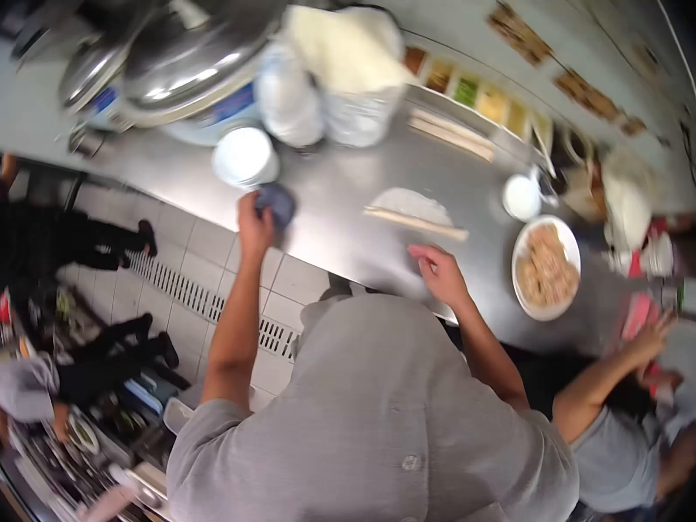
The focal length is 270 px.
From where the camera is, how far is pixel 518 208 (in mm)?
541

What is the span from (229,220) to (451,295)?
523mm

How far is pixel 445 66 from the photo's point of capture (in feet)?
1.74

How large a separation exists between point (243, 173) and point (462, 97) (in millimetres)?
560

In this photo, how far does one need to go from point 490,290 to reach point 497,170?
1.028 ft

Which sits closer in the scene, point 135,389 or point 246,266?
point 246,266

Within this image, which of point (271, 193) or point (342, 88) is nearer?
point (342, 88)

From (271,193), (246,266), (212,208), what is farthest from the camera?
(212,208)

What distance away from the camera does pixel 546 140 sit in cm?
50.1

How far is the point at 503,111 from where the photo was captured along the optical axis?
1.647ft

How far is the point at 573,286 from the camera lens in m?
0.51

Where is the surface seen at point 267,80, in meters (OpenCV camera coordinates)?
(-0.111, -0.251, 0.299)

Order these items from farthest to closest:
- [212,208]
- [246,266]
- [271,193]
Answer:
[212,208] > [271,193] > [246,266]

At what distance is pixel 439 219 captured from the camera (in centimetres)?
57.4

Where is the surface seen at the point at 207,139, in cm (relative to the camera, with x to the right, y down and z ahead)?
(-28.9, -25.1, 46.0)

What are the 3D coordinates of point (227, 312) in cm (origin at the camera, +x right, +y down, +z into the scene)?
(-20.0, 8.7, 41.0)

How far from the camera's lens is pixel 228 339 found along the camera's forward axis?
382mm

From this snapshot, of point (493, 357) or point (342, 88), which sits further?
point (493, 357)

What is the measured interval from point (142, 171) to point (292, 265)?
958mm

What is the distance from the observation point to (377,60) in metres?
0.28

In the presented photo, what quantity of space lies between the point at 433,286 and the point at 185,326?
1592mm

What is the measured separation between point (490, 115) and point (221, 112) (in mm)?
591

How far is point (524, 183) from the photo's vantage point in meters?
0.55
